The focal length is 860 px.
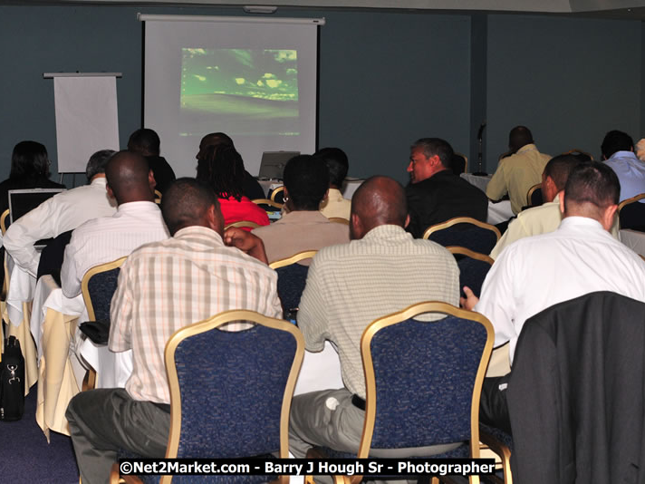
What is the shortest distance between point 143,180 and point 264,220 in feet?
3.96

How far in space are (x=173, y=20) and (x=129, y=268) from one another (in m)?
8.64

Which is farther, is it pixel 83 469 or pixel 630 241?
pixel 630 241

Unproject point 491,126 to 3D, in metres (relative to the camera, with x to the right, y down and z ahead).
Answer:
(2.29, -1.57, 11.64)

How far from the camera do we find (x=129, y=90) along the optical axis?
35.7 ft

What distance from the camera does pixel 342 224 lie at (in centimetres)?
395

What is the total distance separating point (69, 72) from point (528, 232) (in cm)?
783

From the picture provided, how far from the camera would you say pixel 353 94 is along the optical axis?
38.0 feet

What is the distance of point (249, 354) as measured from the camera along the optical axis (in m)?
2.44

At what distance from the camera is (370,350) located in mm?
2510

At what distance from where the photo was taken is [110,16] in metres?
10.7

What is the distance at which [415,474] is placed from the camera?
2.76m

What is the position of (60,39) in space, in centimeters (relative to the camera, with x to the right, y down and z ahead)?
(-327, -252, 1062)

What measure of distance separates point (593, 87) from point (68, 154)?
281 inches

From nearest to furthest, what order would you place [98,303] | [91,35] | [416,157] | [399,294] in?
[399,294] < [98,303] < [416,157] < [91,35]

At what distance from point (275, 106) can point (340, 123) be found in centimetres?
96

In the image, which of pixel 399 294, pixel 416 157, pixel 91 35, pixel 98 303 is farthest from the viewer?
pixel 91 35

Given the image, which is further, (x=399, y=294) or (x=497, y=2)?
(x=497, y=2)

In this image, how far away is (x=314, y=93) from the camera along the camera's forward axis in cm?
1127

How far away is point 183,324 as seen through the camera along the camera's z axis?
257cm

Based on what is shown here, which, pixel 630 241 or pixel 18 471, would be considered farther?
pixel 630 241

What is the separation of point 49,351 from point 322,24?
314 inches

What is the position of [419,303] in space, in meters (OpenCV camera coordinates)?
(0.28, 0.18, 2.47)
